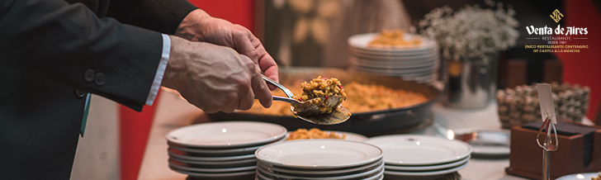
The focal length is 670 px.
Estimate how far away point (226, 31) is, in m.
1.264
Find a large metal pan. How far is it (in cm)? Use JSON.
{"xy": [357, 119], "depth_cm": 145.2}
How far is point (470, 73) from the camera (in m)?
1.923
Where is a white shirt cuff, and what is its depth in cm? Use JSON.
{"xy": [159, 70], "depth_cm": 95.1}
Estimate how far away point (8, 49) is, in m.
0.887
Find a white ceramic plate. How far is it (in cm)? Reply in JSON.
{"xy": [319, 153], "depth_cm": 116.0}
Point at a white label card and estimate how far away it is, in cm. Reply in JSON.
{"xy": [546, 101], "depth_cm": 106.8}
